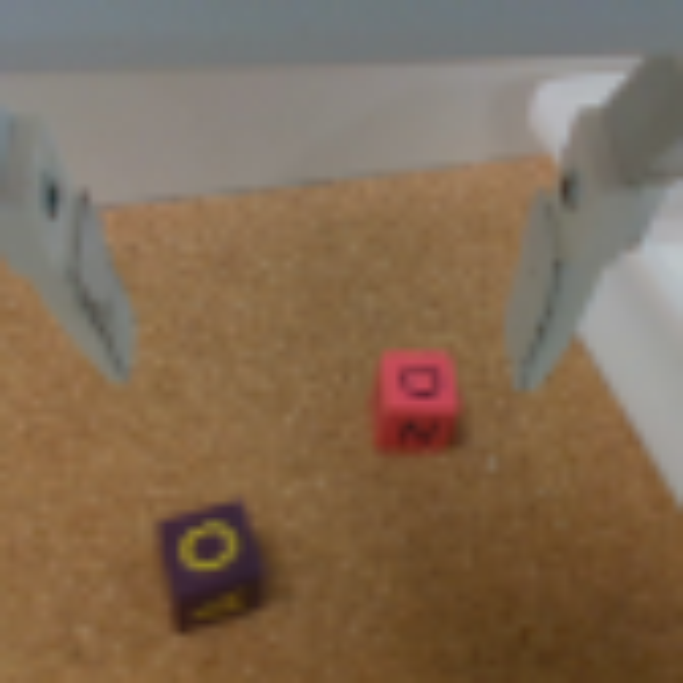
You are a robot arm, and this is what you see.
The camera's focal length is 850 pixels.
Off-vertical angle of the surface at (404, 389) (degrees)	85
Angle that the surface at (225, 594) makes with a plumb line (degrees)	6
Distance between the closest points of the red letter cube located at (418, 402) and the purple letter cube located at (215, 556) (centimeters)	8.1
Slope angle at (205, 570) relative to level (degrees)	8
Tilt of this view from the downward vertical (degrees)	39
